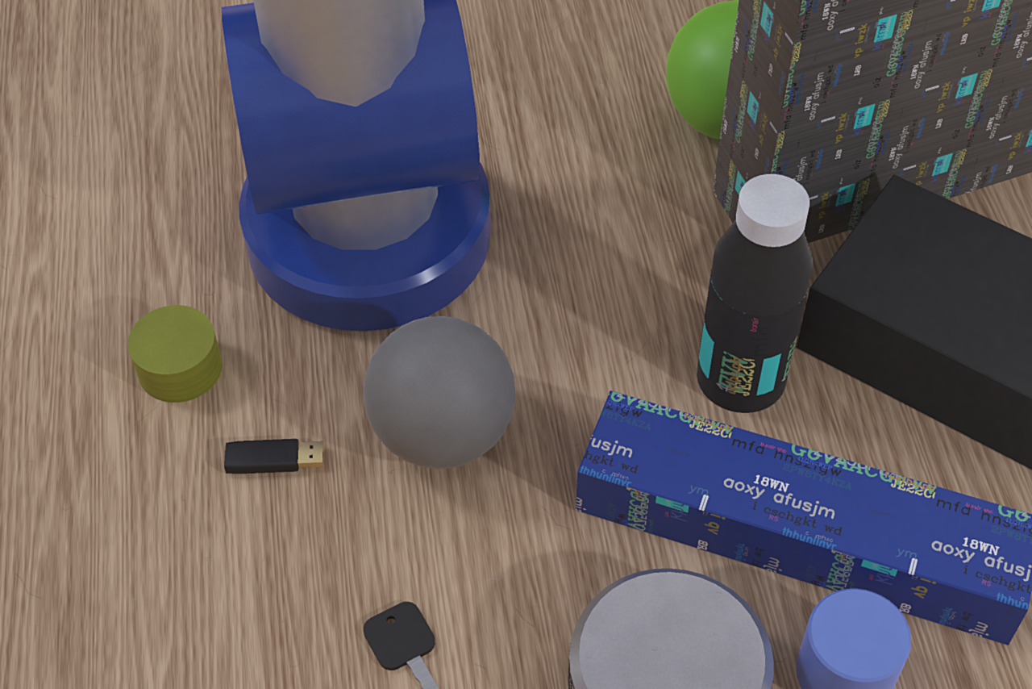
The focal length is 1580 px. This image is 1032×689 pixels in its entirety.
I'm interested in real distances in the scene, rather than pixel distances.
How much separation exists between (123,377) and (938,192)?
0.434 meters

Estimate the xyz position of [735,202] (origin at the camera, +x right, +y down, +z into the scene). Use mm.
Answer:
(115, -74, 823)

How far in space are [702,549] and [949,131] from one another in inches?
9.97

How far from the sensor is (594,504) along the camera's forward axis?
0.724 m

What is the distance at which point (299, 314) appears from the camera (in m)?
0.795

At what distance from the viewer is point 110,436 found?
0.762m

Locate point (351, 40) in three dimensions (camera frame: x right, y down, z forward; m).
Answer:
(-0.070, -0.130, 0.673)

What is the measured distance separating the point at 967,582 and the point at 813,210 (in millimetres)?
221

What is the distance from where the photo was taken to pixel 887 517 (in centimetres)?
69.1

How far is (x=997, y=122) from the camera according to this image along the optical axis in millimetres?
807

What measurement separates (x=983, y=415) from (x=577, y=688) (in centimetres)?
23.9

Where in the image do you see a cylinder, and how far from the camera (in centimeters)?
(853, 643), 65.1 centimeters

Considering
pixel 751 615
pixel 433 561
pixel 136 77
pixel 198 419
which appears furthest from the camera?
pixel 136 77

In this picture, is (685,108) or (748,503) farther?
(685,108)

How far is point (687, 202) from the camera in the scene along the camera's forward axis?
33.34 inches

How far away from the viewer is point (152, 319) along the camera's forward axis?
772 millimetres

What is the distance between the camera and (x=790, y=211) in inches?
26.38

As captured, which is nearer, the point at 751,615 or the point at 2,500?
the point at 751,615

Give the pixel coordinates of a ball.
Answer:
(439,392)
